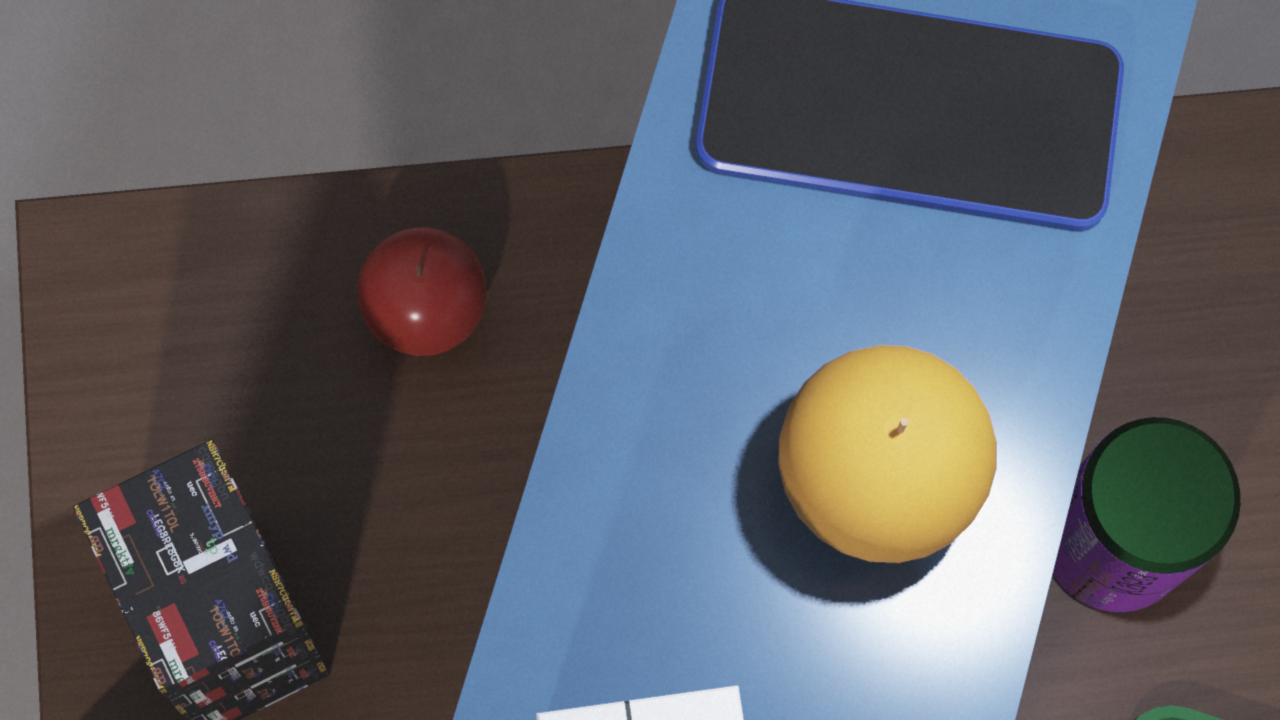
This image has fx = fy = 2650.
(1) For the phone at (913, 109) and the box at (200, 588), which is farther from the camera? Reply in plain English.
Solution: Checking the phone at (913, 109) against the box at (200, 588), the farther from the camera turns out to be the box.
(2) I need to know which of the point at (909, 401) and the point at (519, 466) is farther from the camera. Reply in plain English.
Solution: Of the point at (909, 401) and the point at (519, 466), the camera is farther from the point at (519, 466).
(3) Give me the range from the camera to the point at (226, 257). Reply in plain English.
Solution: The camera's distance to the point at (226, 257) comes out to 4.4 feet.
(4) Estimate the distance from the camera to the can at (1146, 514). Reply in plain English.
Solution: Relative to the camera, the can at (1146, 514) sits at a depth of 4.0 feet.
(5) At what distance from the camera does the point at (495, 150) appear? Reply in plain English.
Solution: The depth at the point at (495, 150) is 7.6 feet.
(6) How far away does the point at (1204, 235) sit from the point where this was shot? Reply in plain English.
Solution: Looking through the camera, the point at (1204, 235) is about 4.5 feet away.
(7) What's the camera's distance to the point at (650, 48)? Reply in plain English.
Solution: The camera is separated from the point at (650, 48) by 7.7 feet.
